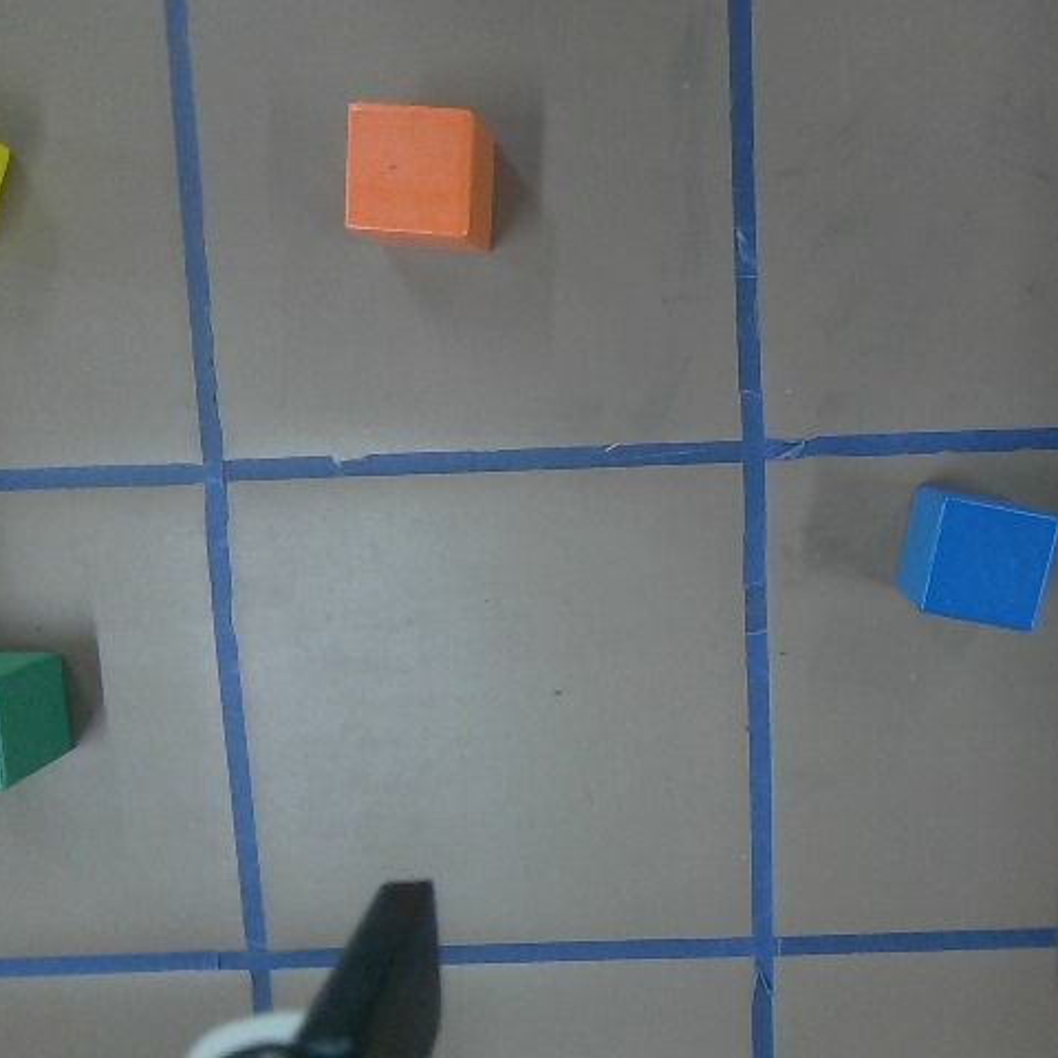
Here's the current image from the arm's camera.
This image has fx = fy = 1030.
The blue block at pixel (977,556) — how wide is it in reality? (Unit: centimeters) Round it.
about 6 centimeters

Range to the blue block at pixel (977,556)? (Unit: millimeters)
about 416 millimeters

